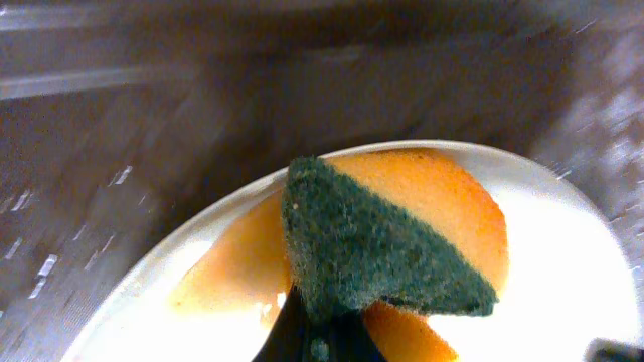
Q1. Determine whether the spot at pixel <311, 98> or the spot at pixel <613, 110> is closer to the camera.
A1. The spot at pixel <311, 98> is the nearer one.

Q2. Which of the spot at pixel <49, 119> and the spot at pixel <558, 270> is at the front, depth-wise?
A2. The spot at pixel <49, 119>, I think.

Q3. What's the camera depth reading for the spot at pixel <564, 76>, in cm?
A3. I'd say 11.0 cm.

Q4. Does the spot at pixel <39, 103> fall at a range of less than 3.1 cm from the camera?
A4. No

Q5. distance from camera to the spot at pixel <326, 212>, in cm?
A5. That's 7.8 cm.

